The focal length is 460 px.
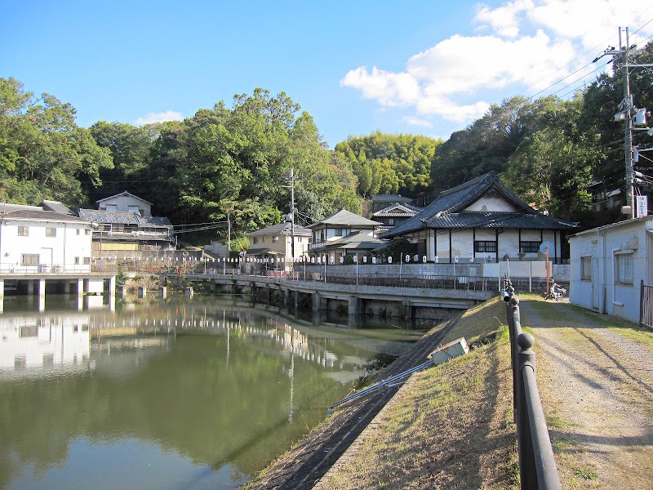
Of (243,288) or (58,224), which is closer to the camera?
(58,224)

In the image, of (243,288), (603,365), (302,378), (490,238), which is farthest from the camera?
(243,288)

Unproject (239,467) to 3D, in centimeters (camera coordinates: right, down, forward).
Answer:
(-197, 505, 1046)

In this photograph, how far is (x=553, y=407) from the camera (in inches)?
235

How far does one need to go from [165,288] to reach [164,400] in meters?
39.5

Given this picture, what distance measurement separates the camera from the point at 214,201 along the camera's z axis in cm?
6494

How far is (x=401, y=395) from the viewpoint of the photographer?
30.6 ft

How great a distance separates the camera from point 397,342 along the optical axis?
22.8 metres

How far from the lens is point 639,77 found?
2720cm

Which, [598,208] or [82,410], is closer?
[82,410]

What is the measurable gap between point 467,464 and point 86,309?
39.5 m

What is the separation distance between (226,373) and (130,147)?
221ft

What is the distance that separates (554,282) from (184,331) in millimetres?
21103

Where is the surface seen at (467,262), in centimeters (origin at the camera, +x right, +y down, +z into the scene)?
(912, 114, 2983)

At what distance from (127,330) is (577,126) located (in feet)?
107

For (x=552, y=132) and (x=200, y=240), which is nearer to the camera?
(x=552, y=132)

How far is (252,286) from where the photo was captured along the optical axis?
50.6 meters

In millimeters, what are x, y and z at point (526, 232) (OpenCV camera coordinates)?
(13448, -853, 31031)

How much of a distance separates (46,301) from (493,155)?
176ft

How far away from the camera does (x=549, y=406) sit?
19.8 ft

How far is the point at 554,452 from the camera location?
4633mm

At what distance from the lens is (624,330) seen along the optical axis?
11.4m

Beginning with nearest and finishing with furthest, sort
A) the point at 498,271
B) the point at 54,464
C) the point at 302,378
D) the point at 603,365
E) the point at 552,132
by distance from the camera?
1. the point at 603,365
2. the point at 54,464
3. the point at 302,378
4. the point at 498,271
5. the point at 552,132
